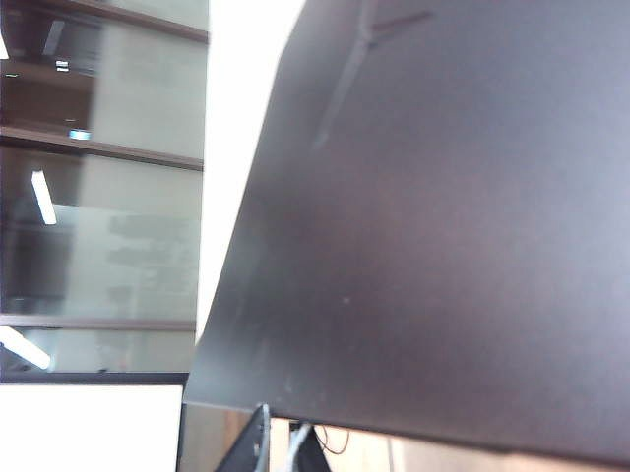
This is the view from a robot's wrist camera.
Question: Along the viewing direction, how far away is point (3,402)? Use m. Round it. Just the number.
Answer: 1.0

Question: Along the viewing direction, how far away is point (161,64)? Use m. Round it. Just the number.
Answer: 2.6

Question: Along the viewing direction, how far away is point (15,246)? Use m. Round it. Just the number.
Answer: 2.1

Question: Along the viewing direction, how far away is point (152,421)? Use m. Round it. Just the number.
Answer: 1.1

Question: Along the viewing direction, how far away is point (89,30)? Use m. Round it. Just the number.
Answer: 2.4

